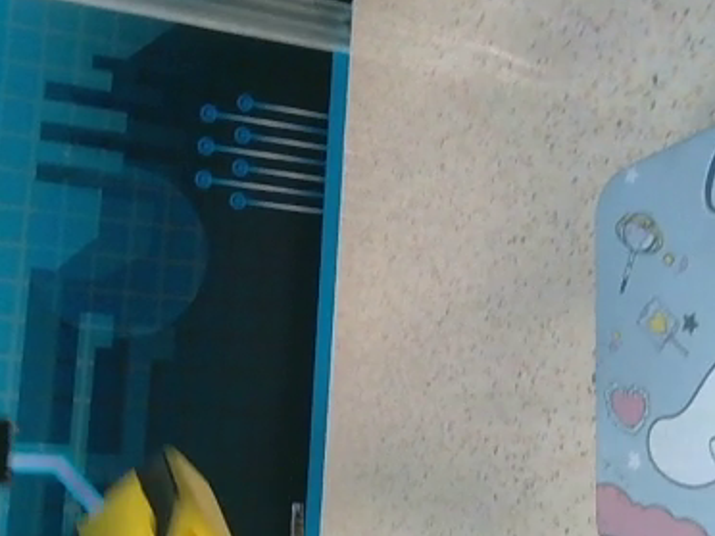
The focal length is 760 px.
Input: What depth does the camera see the spot at pixel (541,58) at? [mm]
Output: About 461 mm.
Input: What depth does the camera see the spot at pixel (231,446) at? [mm]
Output: About 774 mm.
Input: What depth does the camera see the spot at pixel (681,164) at? [mm]
Output: About 236 mm.
